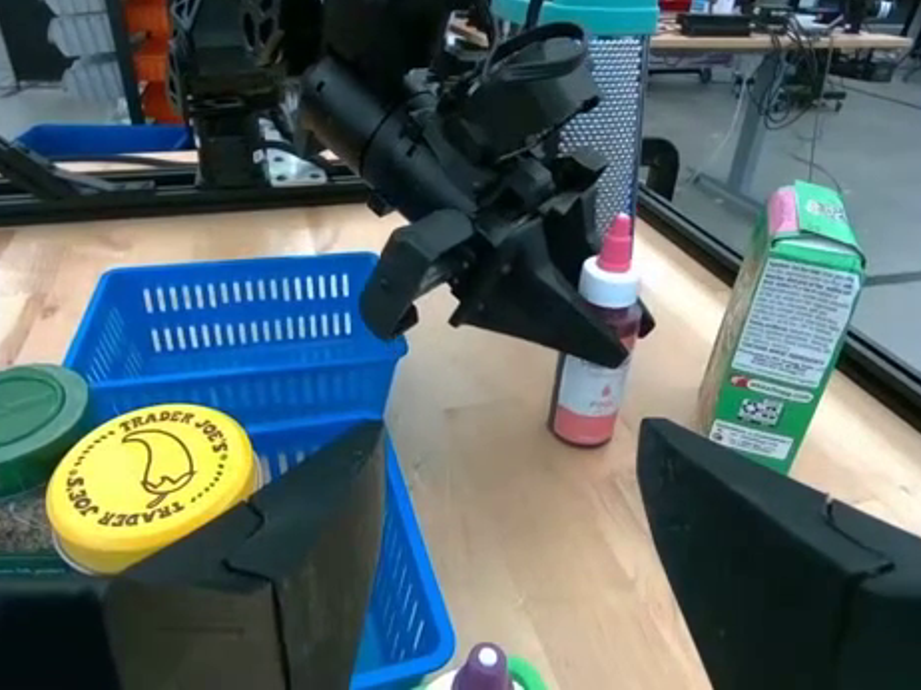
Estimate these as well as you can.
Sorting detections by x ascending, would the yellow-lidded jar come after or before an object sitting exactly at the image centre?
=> before
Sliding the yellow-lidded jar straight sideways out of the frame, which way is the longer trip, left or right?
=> right
